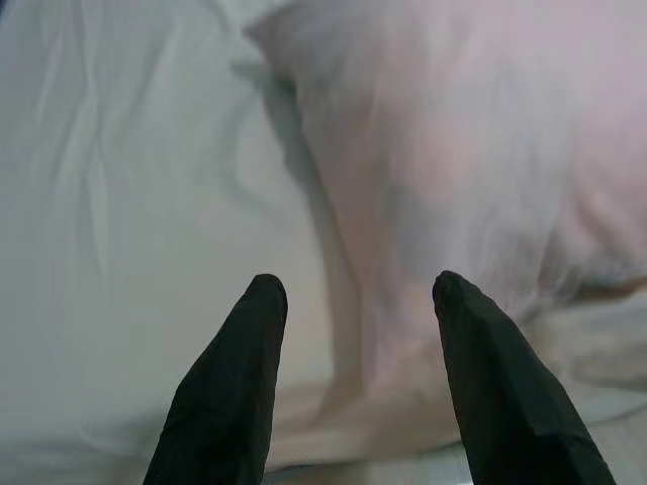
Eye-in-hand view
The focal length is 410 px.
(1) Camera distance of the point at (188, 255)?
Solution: 374 mm
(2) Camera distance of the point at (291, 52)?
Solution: 408 mm
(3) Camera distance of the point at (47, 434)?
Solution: 320 mm
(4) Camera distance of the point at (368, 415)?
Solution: 317 mm
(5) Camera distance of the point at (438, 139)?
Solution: 266 mm
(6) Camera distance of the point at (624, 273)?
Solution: 296 mm
